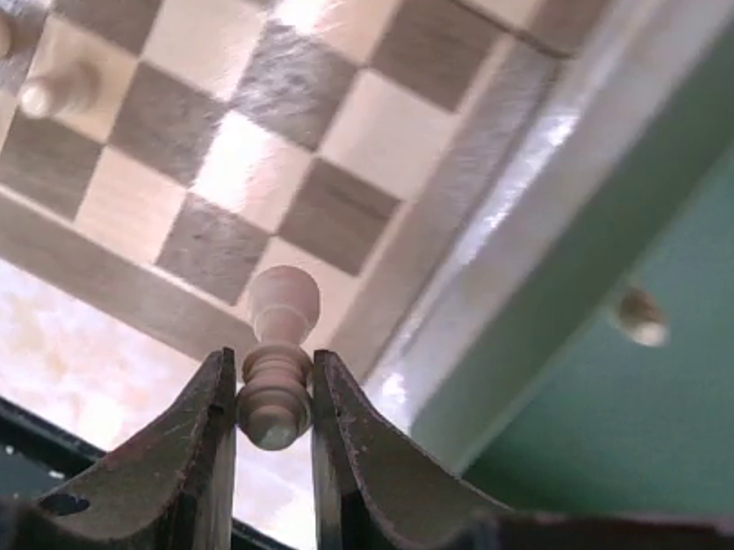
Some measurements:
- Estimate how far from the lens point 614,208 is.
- 0.224 meters.
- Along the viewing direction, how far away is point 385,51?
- 0.207 meters.
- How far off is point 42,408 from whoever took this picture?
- 0.284 meters.
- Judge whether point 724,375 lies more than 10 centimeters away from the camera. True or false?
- True.
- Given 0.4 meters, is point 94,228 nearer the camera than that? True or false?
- True.
